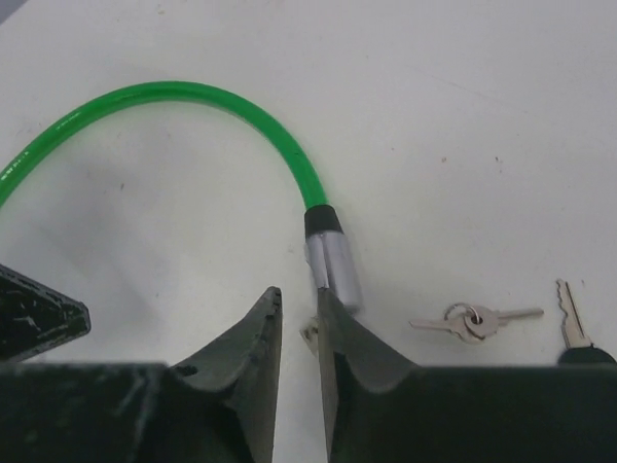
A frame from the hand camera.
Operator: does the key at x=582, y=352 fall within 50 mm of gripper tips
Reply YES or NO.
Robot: NO
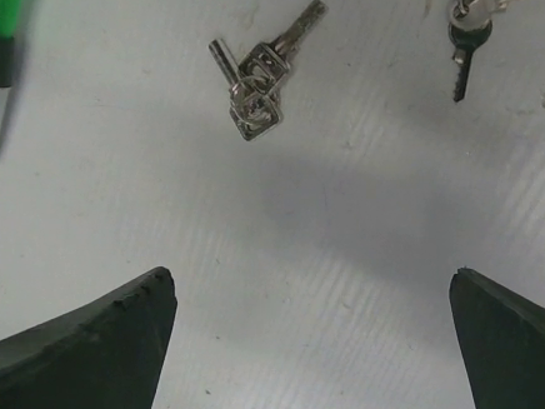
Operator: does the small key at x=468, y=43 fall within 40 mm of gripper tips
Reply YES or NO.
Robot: NO
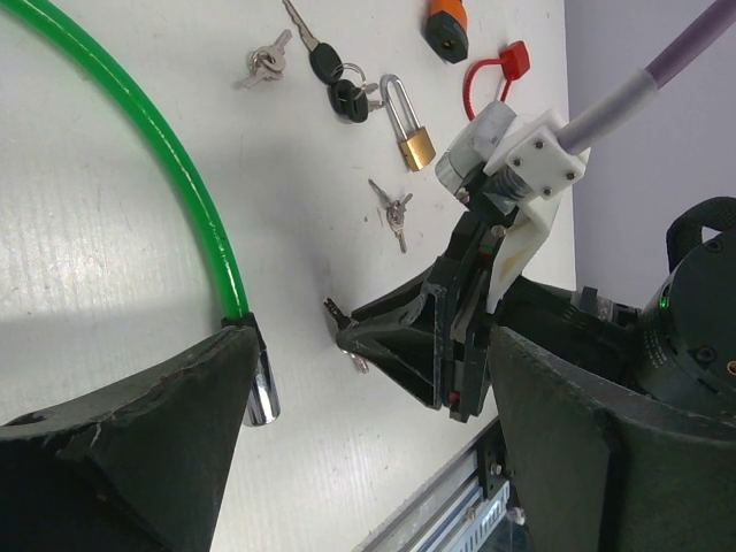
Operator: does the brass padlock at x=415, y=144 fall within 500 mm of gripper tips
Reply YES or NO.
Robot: YES
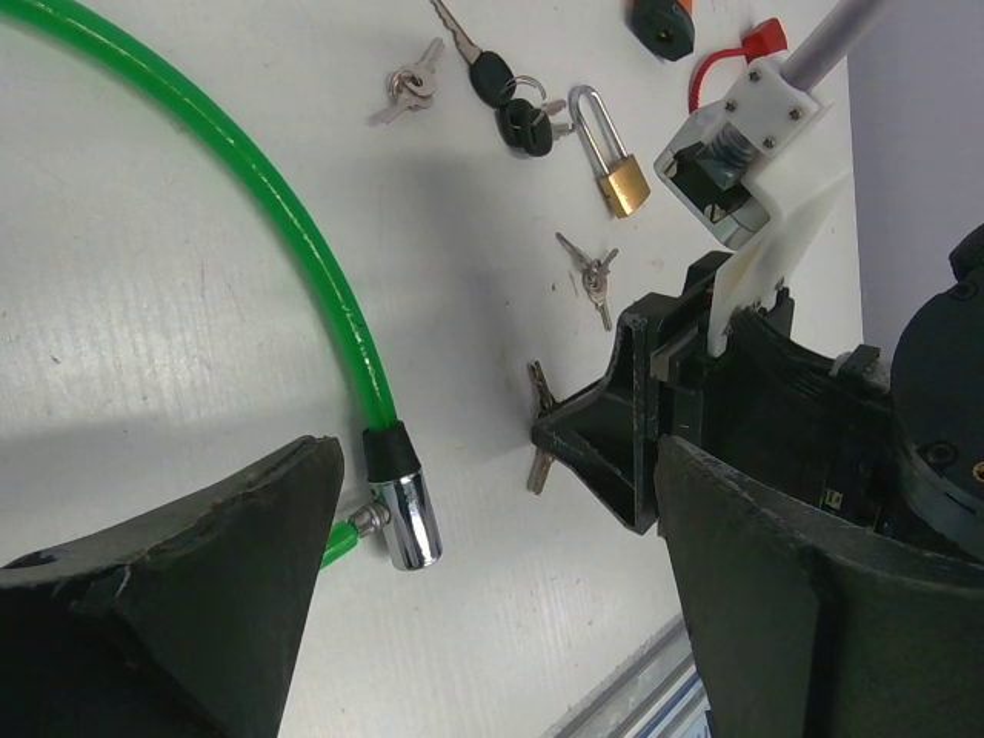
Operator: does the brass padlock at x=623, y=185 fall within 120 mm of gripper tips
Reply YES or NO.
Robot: NO
